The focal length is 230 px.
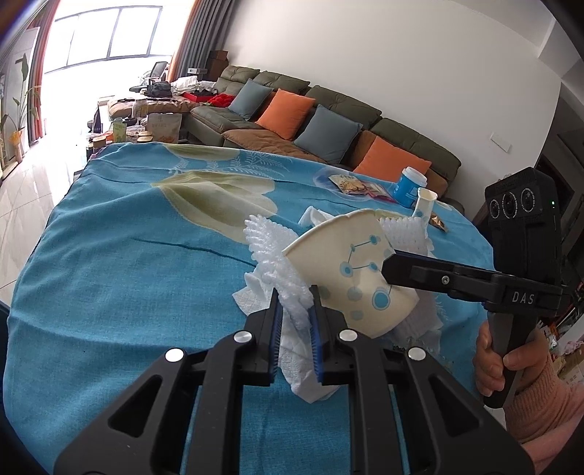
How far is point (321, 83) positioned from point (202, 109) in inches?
46.06

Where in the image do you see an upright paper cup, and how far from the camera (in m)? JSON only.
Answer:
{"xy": [425, 205], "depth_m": 0.292}

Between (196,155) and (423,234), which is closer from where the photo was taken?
(423,234)

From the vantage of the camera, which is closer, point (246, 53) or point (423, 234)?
point (423, 234)

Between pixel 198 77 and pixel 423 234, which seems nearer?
pixel 423 234

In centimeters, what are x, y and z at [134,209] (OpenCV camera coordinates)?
(-15.2, -2.5, 17.2)

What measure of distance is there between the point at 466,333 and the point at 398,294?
17.9cm

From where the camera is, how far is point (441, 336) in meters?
0.187

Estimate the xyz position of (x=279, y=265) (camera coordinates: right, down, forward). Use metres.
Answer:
(-0.008, 0.016, 0.115)

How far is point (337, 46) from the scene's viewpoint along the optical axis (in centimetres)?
156.4

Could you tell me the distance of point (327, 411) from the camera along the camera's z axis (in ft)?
0.359

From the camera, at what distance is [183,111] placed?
1779 mm

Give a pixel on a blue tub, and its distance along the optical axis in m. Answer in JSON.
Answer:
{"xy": [409, 186], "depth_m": 0.409}

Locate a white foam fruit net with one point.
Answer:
[272, 256]

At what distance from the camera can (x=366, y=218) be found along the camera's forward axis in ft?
0.516

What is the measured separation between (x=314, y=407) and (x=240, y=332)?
0.084 m

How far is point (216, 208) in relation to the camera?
21.6 centimetres

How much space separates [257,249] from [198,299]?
6.1 cm

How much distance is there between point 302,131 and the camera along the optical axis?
1690 millimetres

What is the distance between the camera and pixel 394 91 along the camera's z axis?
1418 mm

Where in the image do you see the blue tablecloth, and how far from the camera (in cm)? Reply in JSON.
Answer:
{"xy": [128, 256], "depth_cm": 14.4}
